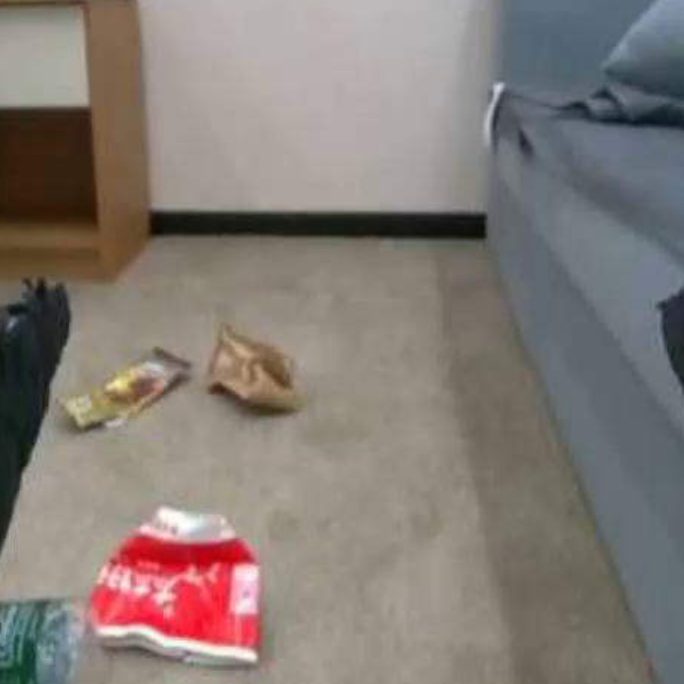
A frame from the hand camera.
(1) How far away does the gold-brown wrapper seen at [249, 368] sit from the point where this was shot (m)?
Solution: Around 1.033 metres.
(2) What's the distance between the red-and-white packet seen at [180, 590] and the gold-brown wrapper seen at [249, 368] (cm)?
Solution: approx 38.9 centimetres
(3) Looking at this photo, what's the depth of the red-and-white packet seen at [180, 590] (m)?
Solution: Close to 0.669 metres.
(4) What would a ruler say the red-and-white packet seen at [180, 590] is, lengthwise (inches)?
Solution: About 6.0 inches, I think.
